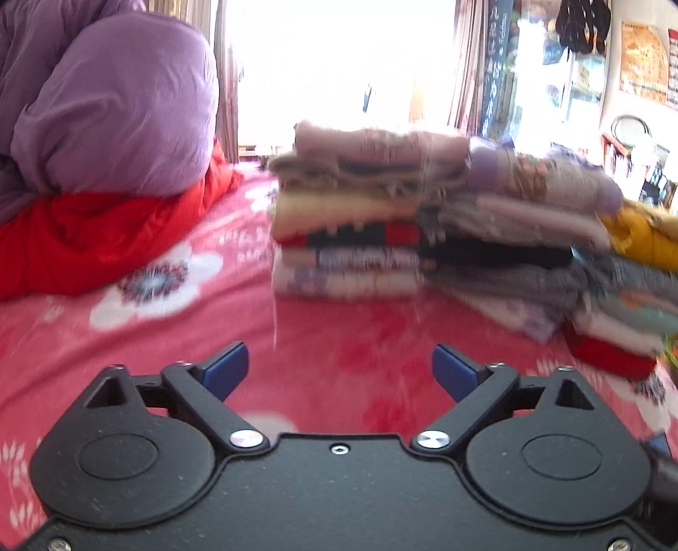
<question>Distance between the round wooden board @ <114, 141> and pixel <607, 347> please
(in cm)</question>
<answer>No round wooden board in view</answer>
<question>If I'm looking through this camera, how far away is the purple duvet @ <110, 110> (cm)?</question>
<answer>31.9 cm</answer>
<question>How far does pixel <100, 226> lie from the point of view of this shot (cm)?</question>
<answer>40.1 cm</answer>
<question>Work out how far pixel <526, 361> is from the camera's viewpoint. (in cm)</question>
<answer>36.0 cm</answer>
